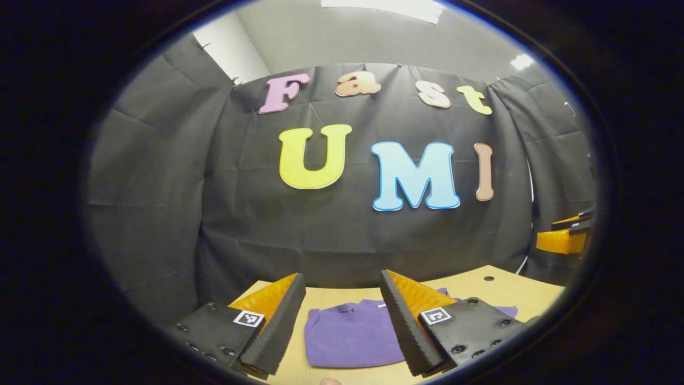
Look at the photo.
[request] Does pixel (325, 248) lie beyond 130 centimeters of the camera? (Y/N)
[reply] N
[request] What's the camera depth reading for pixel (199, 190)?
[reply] 53.9 centimeters
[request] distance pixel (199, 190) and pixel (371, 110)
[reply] 78.4 centimeters
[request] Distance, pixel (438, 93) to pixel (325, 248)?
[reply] 84.7 centimeters
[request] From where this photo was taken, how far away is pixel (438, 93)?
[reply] 52.5 centimeters
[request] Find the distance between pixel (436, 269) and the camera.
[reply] 51.8 centimeters
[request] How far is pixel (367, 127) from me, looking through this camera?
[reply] 54.1 centimeters
